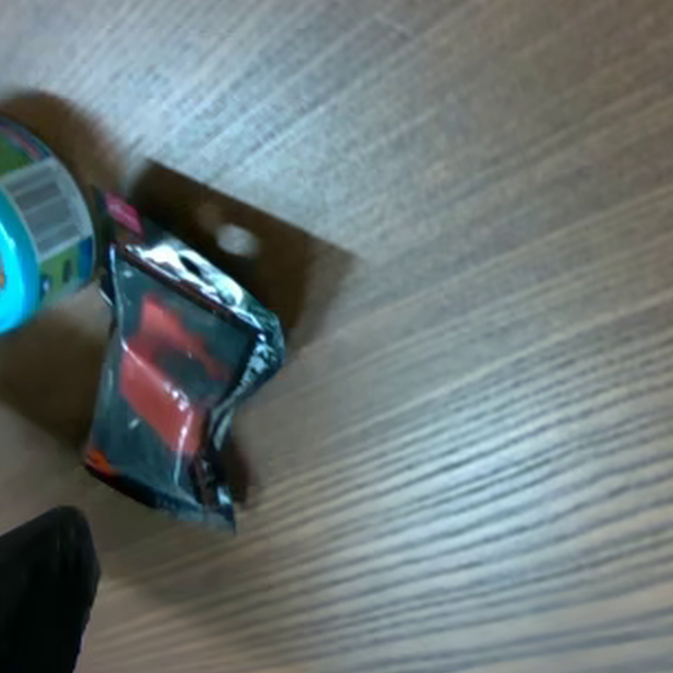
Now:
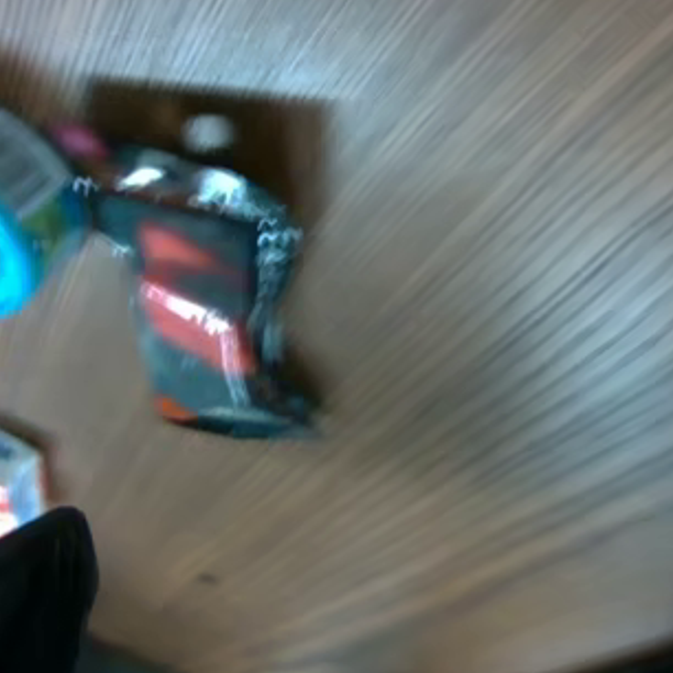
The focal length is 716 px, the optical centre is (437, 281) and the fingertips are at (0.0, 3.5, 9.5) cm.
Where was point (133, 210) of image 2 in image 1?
[141, 282]
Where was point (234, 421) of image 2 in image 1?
[153, 489]
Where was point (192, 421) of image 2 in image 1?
[113, 477]
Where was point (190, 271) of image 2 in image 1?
[175, 350]
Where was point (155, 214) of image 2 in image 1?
[161, 292]
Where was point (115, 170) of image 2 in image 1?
[138, 244]
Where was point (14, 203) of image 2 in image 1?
[39, 245]
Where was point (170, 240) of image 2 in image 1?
[166, 319]
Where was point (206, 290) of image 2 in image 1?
[185, 371]
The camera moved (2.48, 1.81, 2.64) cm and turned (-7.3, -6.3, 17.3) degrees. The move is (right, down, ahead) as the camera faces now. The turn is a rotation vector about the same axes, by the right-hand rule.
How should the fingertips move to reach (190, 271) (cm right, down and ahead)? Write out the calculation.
Match in image 1: (175, 350)
Lens distortion: small
Corrected for the turn = (175, 350) rotated by (7.3, 6.3, -17.3) degrees = (280, 319)
Disparity in x = 280 - 190 = 90 px
Pixels from centre = 280 - 437 = -157 px
Depth = (focal length * move right - pixels from centre * move ahead) / disparity = (716 * 2.48 - (-157) * 2.64) / 90 = (1775.68 - (-414.48)) / 90 = 2190.16 / 90 = 24.3 cm
Right of the camera = (x - centre x) * depth / focal length = (190 - 437) * 24.3 / 716 = -8.4 cm
Down from the camera = (y - centre y) * depth / focal length = (271 - 281) * 24.3 / 716 = -0.3 cm
From the fingertips = (right, down, depth) - fingertips = (-8.4, -0.3, 24.3) - (0.0, 3.5, 9.5) = (-8.4, -3.8, 14.8) cm
Between the fingers? no
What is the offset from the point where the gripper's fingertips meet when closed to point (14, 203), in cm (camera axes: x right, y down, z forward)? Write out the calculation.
Match in image 1: (39, 245)
Lens distortion: small
Corrected for the turn = (39, 245) rotated by (7.3, 6.3, -17.3) degrees = (128, 262)
Disparity in x = 128 - 14 = 114 px
Pixels from centre = 128 - 437 = -309 px
Depth = (focal length * move right - pixels from centre * move ahead) / disparity = (716 * 2.48 - (-309) * 2.64) / 114 = (1775.68 - (-815.76)) / 114 = 2591.44 / 114 = 22.7 cm
Right of the camera = (x - centre x) * depth / focal length = (14 - 437) * 22.7 / 716 = -13.4 cm
Down from the camera = (y - centre y) * depth / focal length = (203 - 281) * 22.7 / 716 = -2.5 cm
From the fingertips = (right, down, depth) - fingertips = (-13.4, -2.5, 22.7) - (0.0, 3.5, 9.5) = (-13.4, -6.0, 13.2) cm
Between the fingers? no
